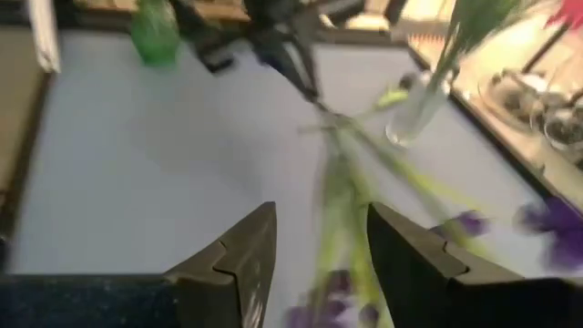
Do I correct left or right to get aligned with the vase at (415, 110)?
Right.
Determine the axial distance between the fingertips and the vase at (415, 110). Report lengths in centimetres.
Roughly 36.1 centimetres.
